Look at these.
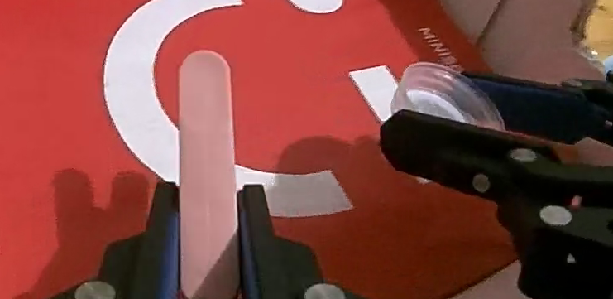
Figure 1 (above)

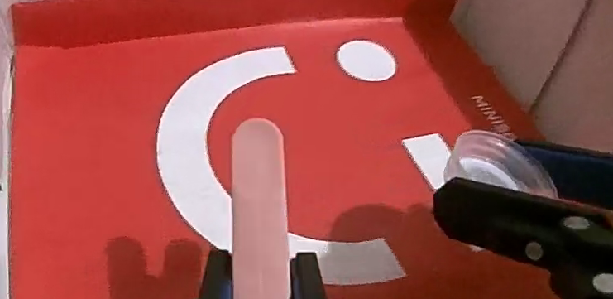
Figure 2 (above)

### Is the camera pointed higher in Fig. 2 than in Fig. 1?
yes

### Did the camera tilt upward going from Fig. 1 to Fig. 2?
yes

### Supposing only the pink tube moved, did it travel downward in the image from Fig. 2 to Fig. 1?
no

